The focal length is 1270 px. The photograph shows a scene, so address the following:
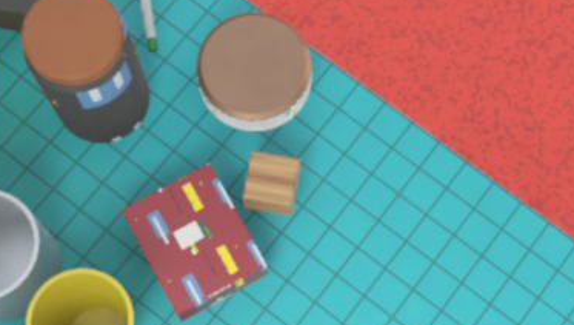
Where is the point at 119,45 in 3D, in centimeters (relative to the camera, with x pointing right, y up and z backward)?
(-10.8, 7.6, -83.1)

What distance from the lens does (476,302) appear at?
92.6 cm

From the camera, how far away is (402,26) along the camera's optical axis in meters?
1.882

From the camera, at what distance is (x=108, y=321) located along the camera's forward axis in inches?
36.29

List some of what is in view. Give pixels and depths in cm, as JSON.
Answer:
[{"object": "can", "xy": [254, 71], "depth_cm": 93.8}]

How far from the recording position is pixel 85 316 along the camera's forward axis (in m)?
0.923

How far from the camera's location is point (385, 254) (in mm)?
936

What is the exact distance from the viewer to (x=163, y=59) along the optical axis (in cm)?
97.8

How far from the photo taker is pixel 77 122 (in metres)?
0.909

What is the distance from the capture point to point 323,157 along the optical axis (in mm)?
956
